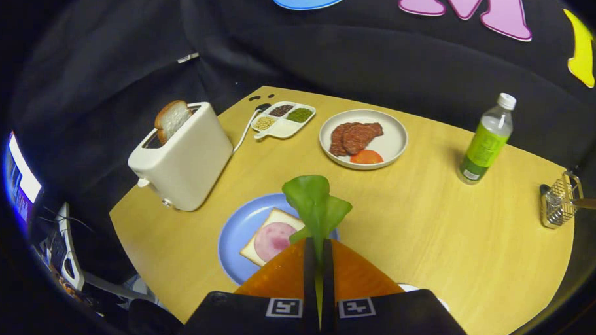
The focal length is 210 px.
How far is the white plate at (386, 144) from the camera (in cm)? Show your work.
Actual size ≈ 20.4 cm
Opposite edges: (319, 139), (407, 139)
Apparent size = 407 - 319 = 88 px
Distance from the camera = focal length · actual size / apparent size = 210 · 20.4 / 88 = 48.7 cm
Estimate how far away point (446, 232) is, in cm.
30.4
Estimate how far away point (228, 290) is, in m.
0.265
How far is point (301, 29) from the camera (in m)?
0.561
